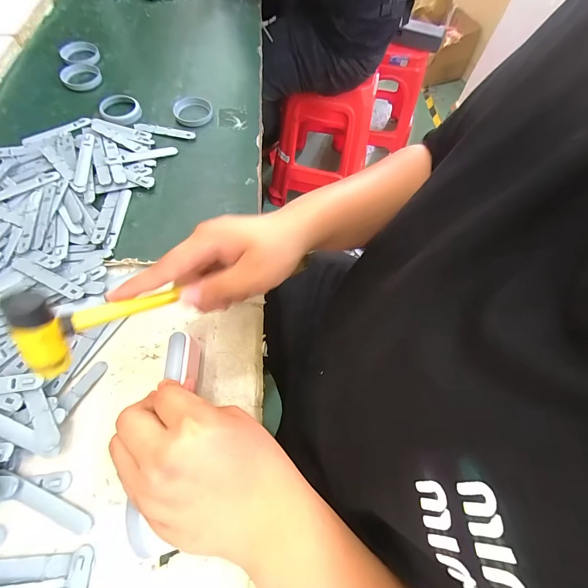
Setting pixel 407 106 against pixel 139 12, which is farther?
pixel 407 106

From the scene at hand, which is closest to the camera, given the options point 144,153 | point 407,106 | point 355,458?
point 355,458

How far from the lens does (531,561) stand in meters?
0.123

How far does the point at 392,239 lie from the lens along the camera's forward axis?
0.286 meters

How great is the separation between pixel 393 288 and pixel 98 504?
31.0cm

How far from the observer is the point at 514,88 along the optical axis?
0.214 m

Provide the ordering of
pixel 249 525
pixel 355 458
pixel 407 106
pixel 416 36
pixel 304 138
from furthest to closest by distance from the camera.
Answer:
pixel 304 138
pixel 407 106
pixel 416 36
pixel 355 458
pixel 249 525

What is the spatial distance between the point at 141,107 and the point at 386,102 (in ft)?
5.022

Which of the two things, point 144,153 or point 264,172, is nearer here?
point 144,153

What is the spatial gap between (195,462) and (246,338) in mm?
156

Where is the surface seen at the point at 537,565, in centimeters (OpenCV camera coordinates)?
(10.1, 11.3, 12.1)

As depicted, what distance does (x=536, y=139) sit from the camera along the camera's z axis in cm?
17.8

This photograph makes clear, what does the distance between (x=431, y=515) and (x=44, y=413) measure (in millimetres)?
313

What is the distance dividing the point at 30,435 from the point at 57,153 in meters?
0.355

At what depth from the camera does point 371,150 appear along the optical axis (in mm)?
1526

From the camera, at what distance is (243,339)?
321 millimetres

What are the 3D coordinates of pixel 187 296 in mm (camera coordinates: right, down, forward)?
(-86, 2, 235)

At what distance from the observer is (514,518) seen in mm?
132

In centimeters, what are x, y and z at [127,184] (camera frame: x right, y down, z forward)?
(-22.2, -14.6, 38.9)

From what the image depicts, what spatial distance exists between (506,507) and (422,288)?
5.17 inches

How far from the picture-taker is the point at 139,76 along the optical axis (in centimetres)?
50.2

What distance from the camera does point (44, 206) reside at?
358 mm

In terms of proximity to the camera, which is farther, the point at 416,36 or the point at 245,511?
the point at 416,36
